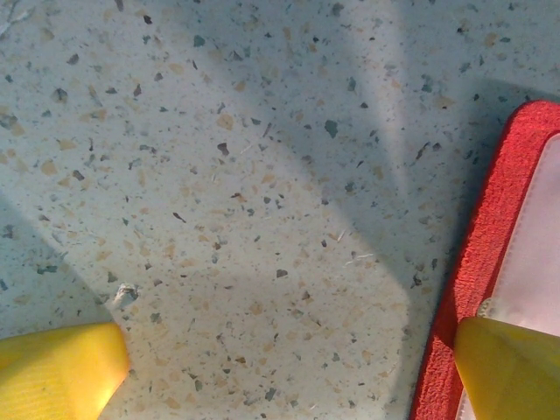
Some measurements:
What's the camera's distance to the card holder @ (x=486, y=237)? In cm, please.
Its depth is about 8.9 centimeters.
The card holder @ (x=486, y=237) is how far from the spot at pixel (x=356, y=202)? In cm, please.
That's roughly 3.5 centimeters.
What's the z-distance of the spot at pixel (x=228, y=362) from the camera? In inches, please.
3.7 inches from the camera.
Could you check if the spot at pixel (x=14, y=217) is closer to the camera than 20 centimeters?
Yes
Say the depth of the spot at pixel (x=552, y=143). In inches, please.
The spot at pixel (x=552, y=143) sits about 3.4 inches away.
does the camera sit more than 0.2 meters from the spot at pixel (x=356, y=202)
No
